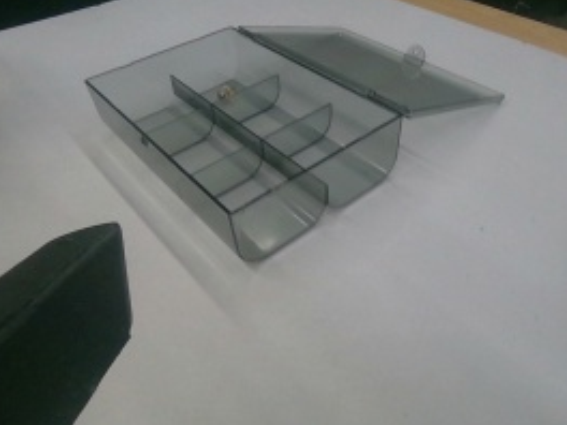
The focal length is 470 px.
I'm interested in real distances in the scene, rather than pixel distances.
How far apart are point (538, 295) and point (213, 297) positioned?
0.539 feet

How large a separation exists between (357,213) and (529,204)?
4.07 inches

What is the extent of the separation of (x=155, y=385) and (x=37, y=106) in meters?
0.289

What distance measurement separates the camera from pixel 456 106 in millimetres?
349

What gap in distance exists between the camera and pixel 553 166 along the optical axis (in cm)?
29.7

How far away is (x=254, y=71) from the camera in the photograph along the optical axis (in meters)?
0.380

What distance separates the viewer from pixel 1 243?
281 millimetres

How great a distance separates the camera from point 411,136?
330 millimetres

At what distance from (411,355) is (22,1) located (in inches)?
24.16

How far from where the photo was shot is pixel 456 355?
209 mm

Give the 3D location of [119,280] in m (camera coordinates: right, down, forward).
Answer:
(-0.029, 0.012, 0.084)

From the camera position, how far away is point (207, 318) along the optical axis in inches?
9.20

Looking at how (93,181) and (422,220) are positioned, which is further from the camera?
(93,181)

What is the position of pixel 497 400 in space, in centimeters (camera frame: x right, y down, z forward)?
(9.0, 7.9, 19.3)

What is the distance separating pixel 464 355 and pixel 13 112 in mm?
382

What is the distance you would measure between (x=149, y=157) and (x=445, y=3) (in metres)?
0.421

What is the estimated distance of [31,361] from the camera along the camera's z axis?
6.2 cm

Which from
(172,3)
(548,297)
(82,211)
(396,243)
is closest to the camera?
(548,297)

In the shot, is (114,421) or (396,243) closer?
(114,421)

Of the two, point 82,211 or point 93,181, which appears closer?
point 82,211

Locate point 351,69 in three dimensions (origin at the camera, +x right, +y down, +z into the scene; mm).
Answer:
(59, -124, 401)

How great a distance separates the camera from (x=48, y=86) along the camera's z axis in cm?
41.9

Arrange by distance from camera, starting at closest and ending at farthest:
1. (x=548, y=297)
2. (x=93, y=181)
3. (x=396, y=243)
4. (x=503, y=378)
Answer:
(x=503, y=378), (x=548, y=297), (x=396, y=243), (x=93, y=181)
